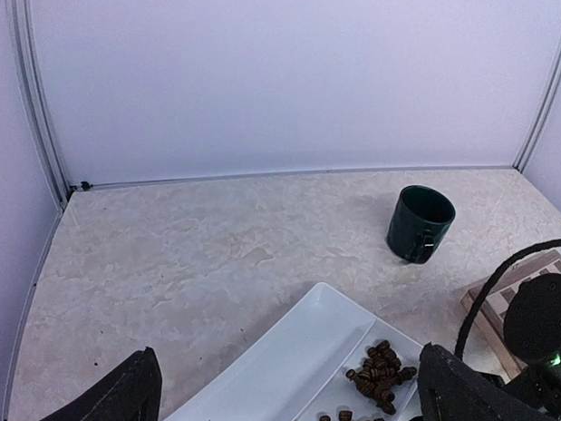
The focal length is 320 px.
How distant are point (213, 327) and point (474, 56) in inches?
27.72

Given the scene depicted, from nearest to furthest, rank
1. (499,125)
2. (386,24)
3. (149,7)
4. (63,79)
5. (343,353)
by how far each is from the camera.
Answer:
1. (343,353)
2. (149,7)
3. (63,79)
4. (386,24)
5. (499,125)

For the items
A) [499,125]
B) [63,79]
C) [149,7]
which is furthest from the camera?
[499,125]

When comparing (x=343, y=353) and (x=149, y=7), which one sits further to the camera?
(x=149, y=7)

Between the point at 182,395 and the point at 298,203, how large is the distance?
355 millimetres

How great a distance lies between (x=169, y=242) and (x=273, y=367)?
9.34 inches

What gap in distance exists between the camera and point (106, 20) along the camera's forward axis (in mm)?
375

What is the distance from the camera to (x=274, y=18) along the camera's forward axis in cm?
44.0

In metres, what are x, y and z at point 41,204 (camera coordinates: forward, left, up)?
(0.457, 0.423, 0.011)

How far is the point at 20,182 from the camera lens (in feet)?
1.297

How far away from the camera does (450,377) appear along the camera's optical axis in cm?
7.4

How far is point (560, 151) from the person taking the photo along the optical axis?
0.645 m

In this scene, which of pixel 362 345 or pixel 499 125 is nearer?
pixel 362 345

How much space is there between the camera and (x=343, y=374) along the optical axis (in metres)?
0.314

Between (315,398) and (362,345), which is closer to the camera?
(315,398)

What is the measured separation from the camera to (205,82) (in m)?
0.483

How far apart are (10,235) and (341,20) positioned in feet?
2.034

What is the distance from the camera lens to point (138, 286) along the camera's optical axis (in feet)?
1.264

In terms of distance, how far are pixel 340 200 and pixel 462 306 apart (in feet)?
0.897

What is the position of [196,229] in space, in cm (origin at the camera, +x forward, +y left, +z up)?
(47.7, 12.8, -2.8)

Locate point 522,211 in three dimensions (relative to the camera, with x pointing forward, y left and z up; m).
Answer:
(0.588, -0.553, -0.003)

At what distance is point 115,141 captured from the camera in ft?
1.658

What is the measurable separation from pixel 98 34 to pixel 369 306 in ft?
1.826
